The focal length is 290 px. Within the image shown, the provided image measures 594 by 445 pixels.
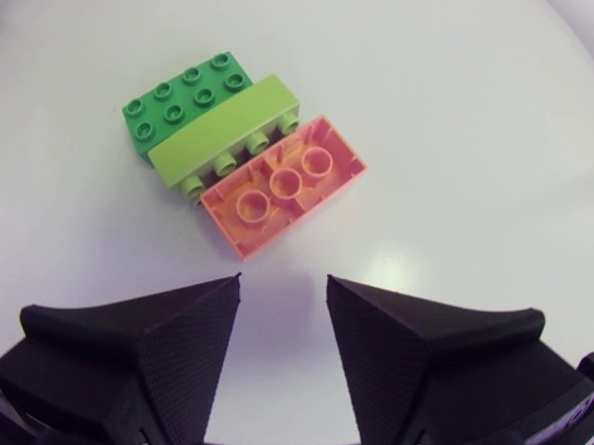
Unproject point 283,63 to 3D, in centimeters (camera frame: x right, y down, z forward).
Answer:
(-0.7, -9.1, 14.7)

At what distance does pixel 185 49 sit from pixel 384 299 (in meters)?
0.173

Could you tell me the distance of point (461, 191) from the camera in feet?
0.471

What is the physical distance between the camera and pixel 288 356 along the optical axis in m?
0.123

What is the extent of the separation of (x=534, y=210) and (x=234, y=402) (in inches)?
8.53

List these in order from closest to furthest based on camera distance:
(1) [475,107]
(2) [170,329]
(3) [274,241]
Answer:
1. (2) [170,329]
2. (3) [274,241]
3. (1) [475,107]

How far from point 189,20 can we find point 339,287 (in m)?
0.189

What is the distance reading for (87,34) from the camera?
5.61 inches

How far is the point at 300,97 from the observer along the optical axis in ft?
0.472

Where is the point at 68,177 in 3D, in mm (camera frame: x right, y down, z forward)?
(-132, -24, 126)

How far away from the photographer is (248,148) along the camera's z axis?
11.5 centimetres

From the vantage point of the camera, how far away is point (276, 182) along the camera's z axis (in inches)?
4.55

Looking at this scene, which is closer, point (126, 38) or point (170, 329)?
point (170, 329)

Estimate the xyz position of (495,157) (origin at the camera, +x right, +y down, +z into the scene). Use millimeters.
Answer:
(129, -40, 150)

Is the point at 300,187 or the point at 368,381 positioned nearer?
the point at 368,381

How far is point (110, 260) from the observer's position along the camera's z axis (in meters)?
0.122

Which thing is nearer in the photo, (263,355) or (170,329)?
(170,329)

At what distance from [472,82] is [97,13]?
30.4 cm

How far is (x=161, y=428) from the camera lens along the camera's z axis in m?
0.059

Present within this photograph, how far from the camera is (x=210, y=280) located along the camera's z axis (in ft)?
0.411

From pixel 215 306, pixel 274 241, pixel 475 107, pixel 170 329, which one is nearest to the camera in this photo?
pixel 170 329

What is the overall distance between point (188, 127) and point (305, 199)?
5.8cm

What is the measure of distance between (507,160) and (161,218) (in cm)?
21.2
